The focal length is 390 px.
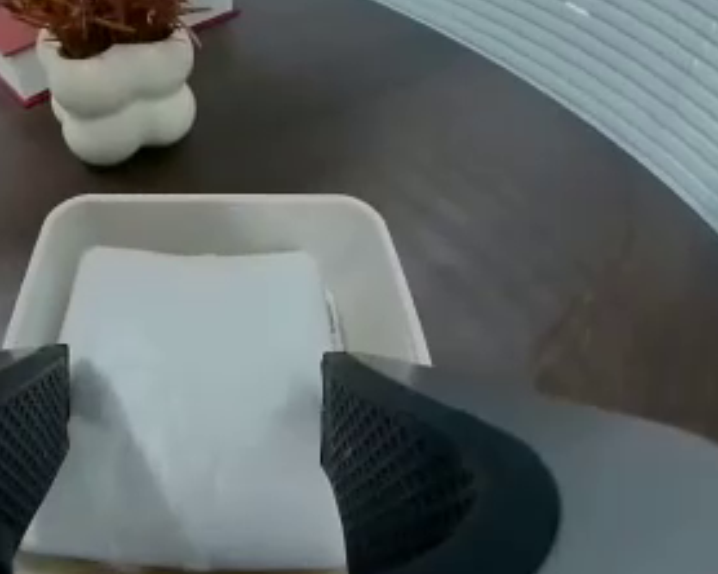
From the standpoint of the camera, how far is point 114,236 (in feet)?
0.459

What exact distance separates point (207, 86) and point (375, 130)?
153mm

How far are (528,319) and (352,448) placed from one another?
0.188m

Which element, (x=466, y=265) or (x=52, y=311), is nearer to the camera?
(x=52, y=311)

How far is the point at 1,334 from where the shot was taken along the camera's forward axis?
0.149 meters

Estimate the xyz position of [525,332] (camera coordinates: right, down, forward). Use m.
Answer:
(0.098, 0.029, 0.251)

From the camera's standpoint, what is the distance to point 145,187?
0.726 feet

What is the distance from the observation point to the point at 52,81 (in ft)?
0.499

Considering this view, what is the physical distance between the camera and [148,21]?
0.155 meters

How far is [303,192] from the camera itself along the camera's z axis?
0.851 feet

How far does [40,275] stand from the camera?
0.350 ft

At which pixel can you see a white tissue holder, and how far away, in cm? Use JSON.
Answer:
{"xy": [207, 221], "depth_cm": 14.9}

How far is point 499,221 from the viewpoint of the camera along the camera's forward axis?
0.965 ft

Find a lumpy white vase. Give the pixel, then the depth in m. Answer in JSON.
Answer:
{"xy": [120, 94], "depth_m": 0.174}

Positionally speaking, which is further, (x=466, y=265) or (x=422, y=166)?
(x=422, y=166)

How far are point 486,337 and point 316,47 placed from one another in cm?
32.6

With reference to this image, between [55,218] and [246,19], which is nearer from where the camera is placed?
[55,218]

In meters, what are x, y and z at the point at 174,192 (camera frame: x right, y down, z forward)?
(-0.115, -0.057, 0.227)

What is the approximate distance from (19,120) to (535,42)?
0.610 meters
